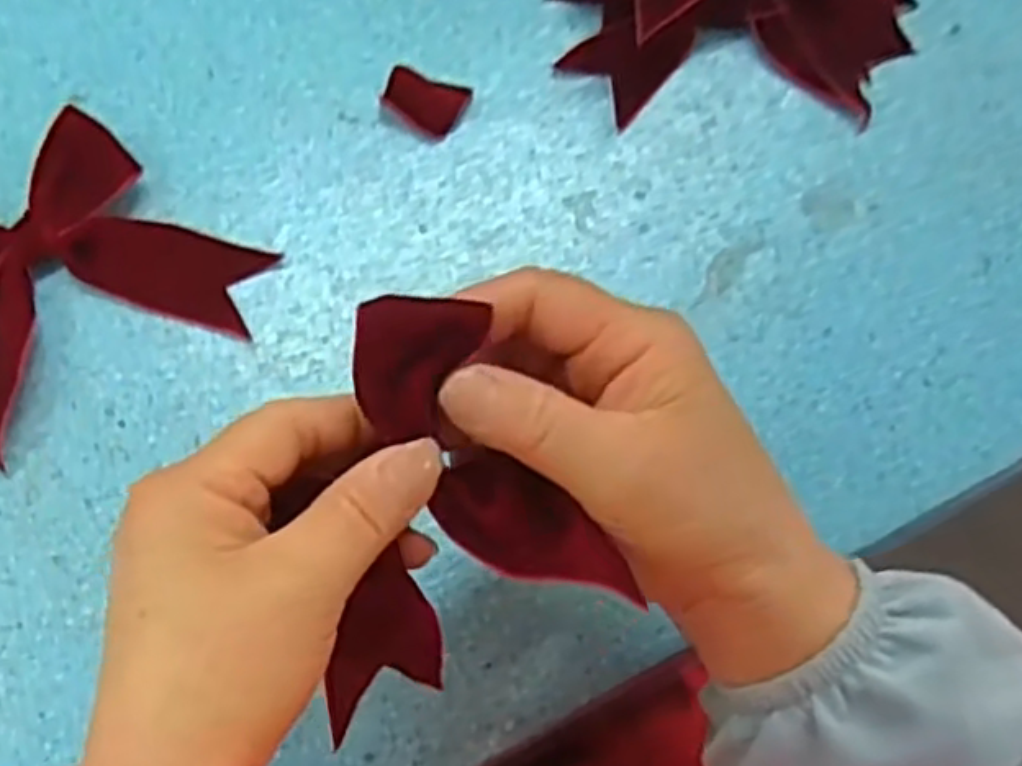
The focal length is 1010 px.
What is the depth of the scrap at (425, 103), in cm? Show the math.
Edge pixels: (383, 90), (461, 119)
Real size ≈ 3.5 cm
Apparent size = sqrt((461 - 383)^2 + (119 - 90)^2) = 83 px
Depth = focal length * real size / apparent size = 1010 * 3.5 / 83 = 42.6 cm
